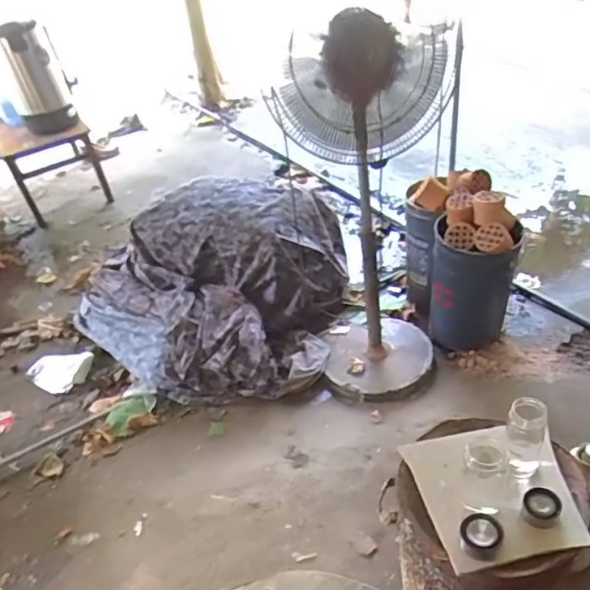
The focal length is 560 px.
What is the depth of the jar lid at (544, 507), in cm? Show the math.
Endpoints: (542, 487), (542, 527)
True span ≈ 7.5 cm
Span in pixels = 527 - 487 = 40 px
Distance = focal length * true span / span in pixels = 560 * 7.5 / 40 = 105.0 cm
